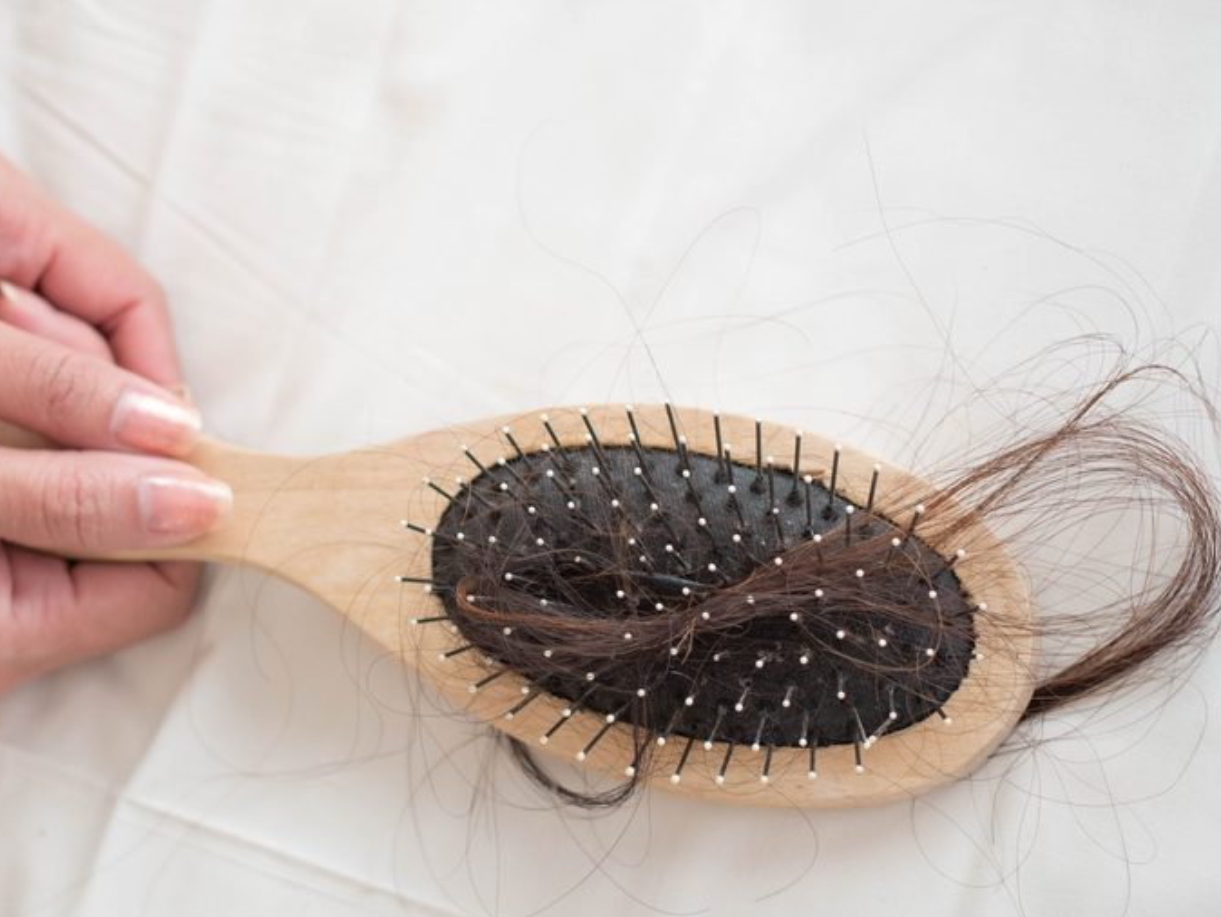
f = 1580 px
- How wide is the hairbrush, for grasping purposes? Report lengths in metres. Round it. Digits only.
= 0.07
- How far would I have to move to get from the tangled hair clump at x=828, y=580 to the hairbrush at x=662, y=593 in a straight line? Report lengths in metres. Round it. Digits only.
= 0.03
